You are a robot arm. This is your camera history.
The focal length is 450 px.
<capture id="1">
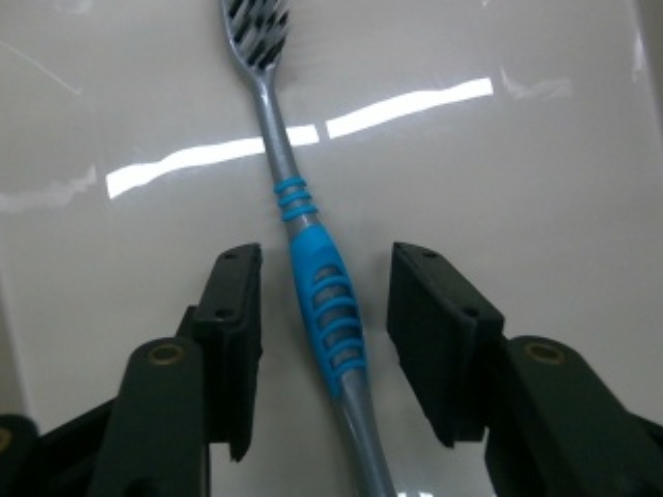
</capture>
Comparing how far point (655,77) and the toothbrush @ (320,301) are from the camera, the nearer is the toothbrush @ (320,301).
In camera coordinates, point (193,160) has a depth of 11.2 cm.
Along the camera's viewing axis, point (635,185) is 12.0 cm out.
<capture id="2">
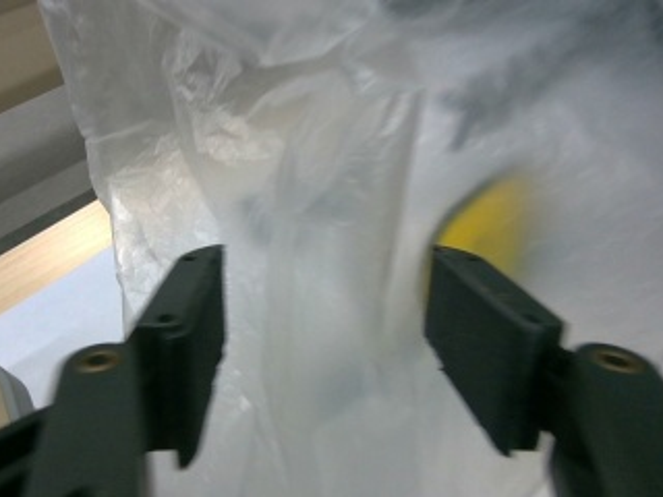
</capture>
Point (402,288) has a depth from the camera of 29.4 cm.
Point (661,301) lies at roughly 28.4 cm from the camera.
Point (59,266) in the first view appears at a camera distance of 11.0 cm.
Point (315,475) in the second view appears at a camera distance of 23.3 cm.
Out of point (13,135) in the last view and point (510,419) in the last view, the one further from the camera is point (13,135) in the last view.
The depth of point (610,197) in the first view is 12.0 cm.
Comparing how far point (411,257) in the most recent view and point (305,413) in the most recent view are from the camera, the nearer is point (305,413) in the most recent view.
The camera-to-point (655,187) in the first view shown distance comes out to 12.1 cm.
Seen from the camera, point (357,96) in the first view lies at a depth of 11.5 cm.
